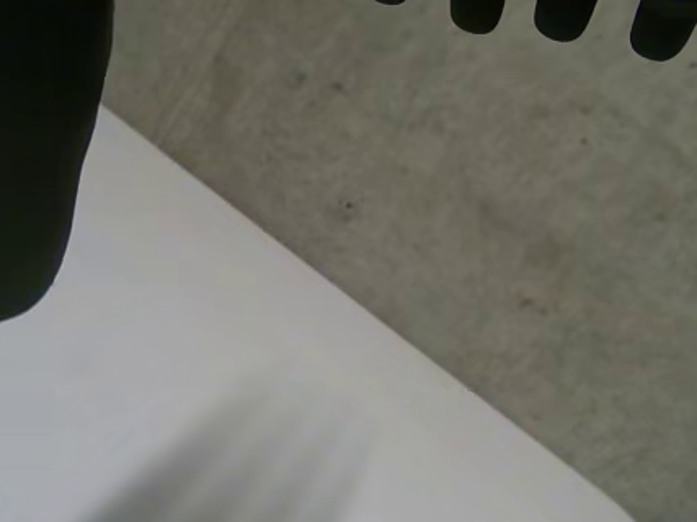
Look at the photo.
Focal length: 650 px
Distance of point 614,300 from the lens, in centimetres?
That's 60.8cm.
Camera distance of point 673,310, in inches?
23.5in, roughly.
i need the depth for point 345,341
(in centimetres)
Looks like 58.4cm.
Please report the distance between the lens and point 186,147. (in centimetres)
Point 186,147 sits about 69.5cm away.
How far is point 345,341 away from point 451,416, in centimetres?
Best guess: 11.8cm.
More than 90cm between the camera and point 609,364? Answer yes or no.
no
